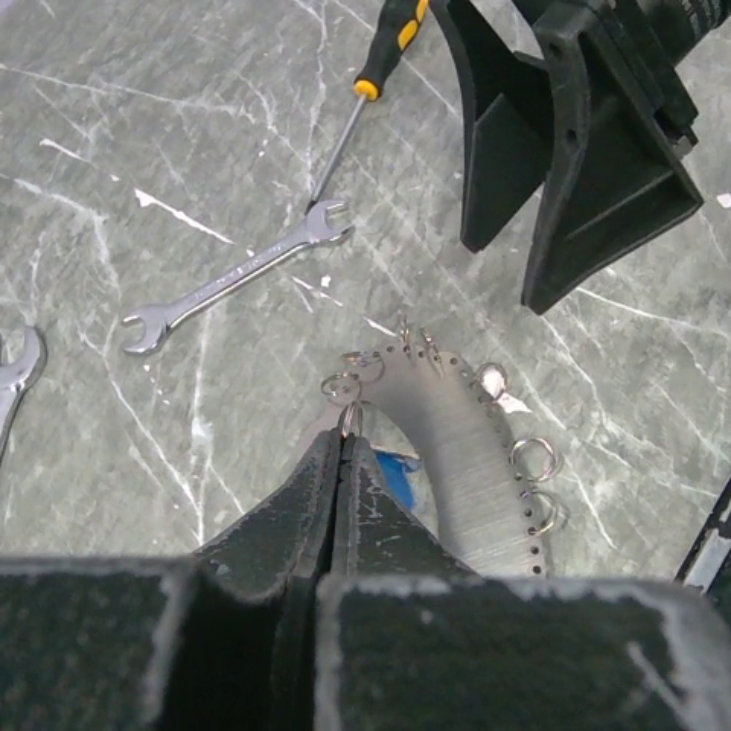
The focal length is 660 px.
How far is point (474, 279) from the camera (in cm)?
39.9
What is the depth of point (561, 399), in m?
0.362
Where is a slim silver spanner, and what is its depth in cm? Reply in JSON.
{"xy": [314, 232], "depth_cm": 42.9}
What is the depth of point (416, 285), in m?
0.406
